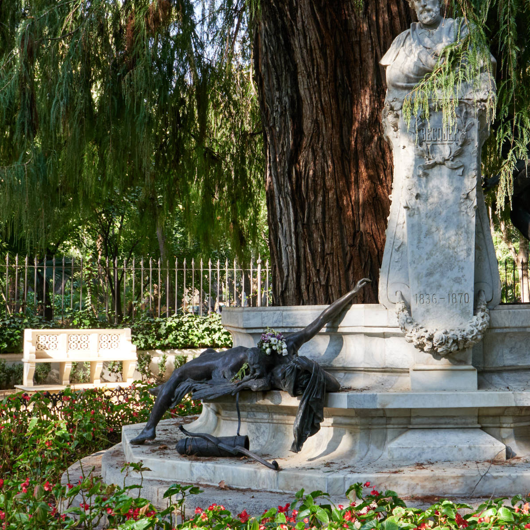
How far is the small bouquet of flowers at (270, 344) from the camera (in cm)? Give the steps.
Edge pixels: (256, 344), (287, 344)
Actual span ≈ 18.5 cm
Span in pixels = 287 − 256 = 31 px
Focal length ≈ 730 px
Depth = focal length × actual span / span in pixels = 730 × 18.5 / 31 = 435.6 cm
